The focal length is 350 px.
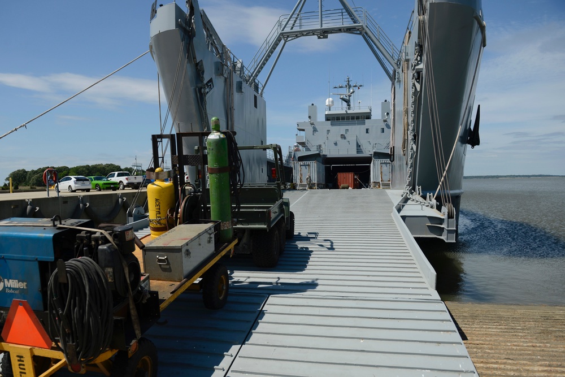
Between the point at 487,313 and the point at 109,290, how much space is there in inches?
295

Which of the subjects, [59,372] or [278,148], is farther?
[278,148]

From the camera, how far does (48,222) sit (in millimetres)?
3047

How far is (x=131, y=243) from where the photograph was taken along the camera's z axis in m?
3.05

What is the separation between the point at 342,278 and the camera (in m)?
6.36

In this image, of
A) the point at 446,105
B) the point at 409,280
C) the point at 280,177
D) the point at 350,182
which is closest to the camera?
the point at 409,280

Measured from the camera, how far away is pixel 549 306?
28.3 feet

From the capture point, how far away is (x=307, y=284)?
6086 mm

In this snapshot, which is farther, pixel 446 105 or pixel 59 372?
pixel 446 105

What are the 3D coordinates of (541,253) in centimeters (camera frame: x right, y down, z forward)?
(1158, 290, 1550)

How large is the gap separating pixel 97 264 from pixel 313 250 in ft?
19.6

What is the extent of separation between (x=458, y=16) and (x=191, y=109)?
9.63 m

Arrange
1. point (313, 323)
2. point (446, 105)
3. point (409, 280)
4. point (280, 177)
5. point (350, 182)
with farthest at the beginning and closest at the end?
1. point (350, 182)
2. point (446, 105)
3. point (280, 177)
4. point (409, 280)
5. point (313, 323)

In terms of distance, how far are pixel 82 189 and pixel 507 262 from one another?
2354 cm

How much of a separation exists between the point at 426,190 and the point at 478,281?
4.02 m

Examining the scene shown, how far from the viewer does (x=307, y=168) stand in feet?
81.7

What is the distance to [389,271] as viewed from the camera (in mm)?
6691

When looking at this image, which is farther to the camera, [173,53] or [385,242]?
[173,53]

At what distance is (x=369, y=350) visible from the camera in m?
3.92

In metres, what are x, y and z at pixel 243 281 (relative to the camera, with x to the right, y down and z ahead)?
(-0.70, 1.65, 6.14)

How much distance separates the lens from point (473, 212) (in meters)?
33.2

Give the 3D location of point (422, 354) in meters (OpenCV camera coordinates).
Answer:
(1.55, 1.83, 3.82)

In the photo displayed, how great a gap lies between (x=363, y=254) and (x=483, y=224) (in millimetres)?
20699
